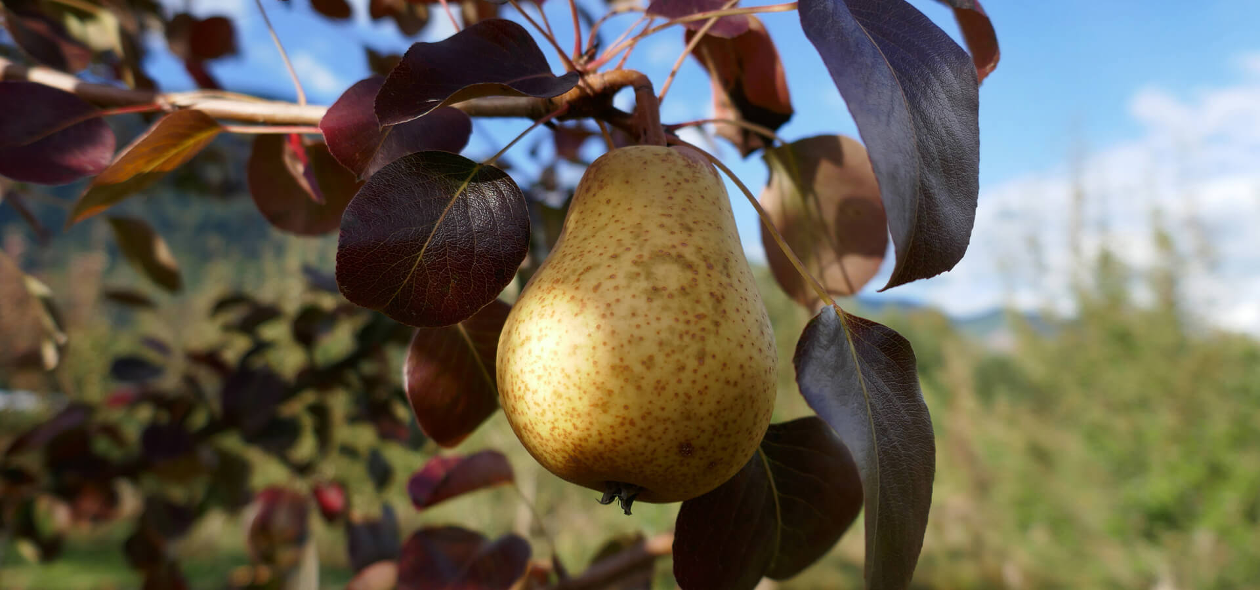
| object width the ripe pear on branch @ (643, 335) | 7.0cm |
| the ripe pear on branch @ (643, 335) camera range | 20.7cm |
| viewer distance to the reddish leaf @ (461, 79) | 23.1cm |
